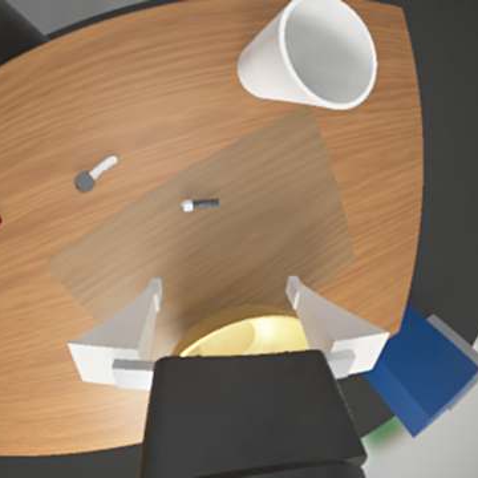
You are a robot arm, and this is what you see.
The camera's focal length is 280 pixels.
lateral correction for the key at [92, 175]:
left
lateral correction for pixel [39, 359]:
left
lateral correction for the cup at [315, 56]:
right
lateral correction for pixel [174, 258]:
left
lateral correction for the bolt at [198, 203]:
left
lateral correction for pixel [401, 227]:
right
